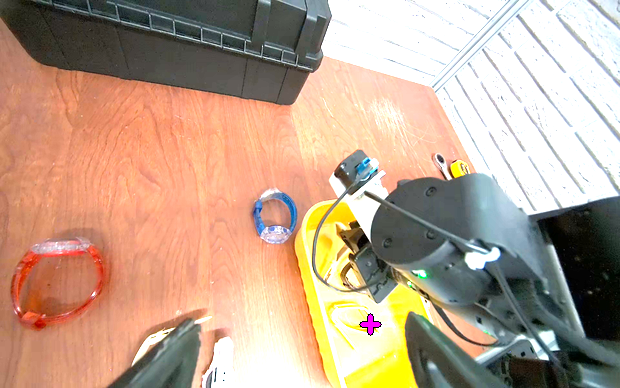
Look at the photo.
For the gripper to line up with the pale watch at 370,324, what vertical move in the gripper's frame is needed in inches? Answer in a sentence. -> Offset is 8 in down.
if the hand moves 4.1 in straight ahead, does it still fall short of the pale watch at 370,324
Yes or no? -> yes
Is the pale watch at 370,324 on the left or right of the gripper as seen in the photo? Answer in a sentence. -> It's right for the pale watch at 370,324.
